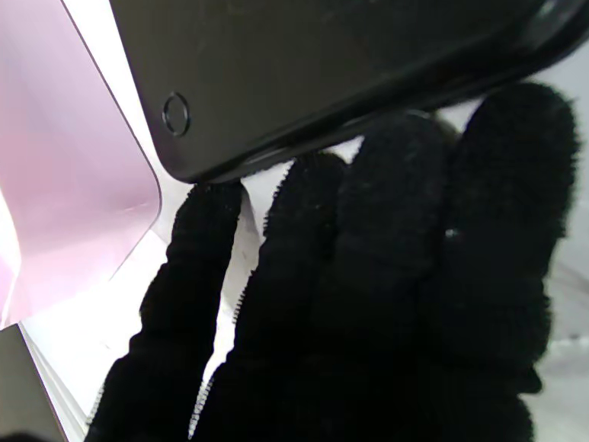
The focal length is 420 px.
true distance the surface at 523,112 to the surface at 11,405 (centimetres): 49.2
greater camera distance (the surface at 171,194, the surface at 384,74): surface at 171,194
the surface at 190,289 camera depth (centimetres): 13.3
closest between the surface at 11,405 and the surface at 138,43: surface at 138,43
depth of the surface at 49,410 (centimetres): 40.1
